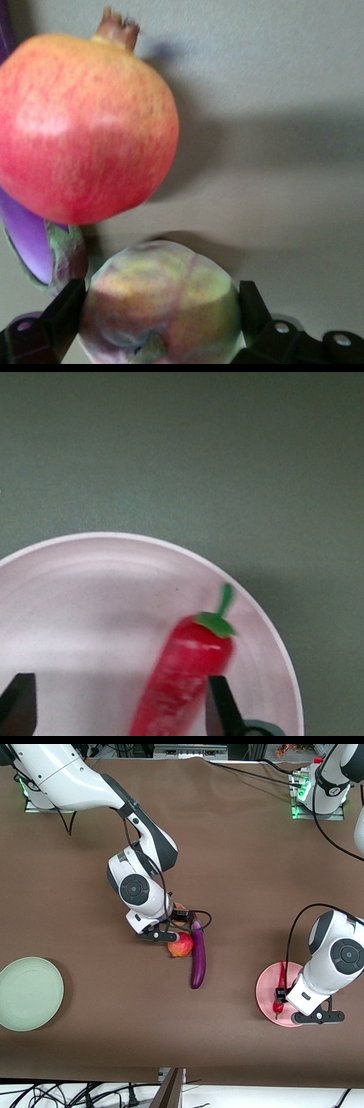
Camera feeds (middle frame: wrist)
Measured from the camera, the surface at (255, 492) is twenty-four centimetres away.
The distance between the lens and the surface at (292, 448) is twenty-four centimetres.
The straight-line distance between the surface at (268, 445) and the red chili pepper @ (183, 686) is fourteen centimetres.
